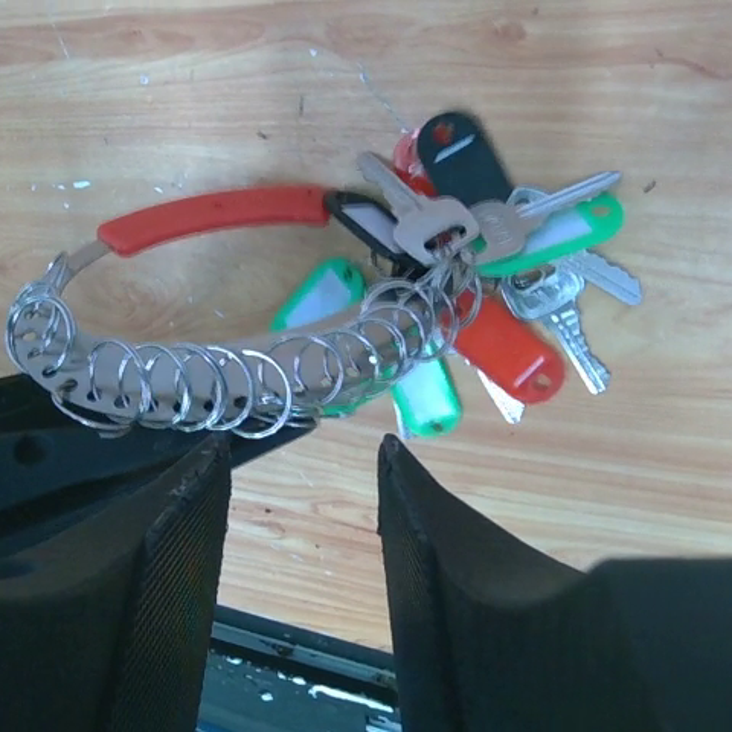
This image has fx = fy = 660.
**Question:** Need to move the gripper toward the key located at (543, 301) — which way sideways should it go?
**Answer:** right

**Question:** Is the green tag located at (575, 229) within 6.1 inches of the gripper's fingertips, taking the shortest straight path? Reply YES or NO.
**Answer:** YES

